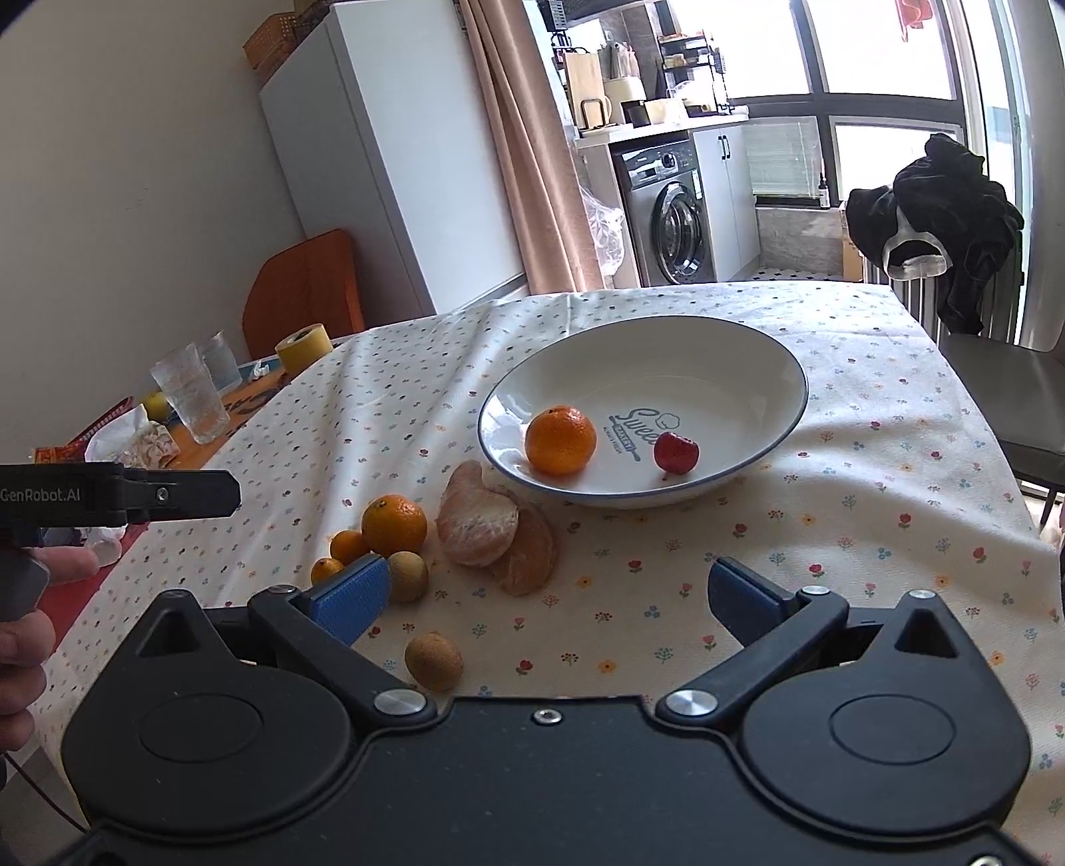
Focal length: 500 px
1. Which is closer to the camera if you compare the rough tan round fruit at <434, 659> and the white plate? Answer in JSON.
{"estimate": "rough tan round fruit"}
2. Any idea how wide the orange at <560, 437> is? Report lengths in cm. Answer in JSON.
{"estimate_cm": 4}
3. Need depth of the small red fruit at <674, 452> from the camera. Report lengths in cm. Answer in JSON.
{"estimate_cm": 27}
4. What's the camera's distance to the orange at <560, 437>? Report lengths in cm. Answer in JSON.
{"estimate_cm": 29}
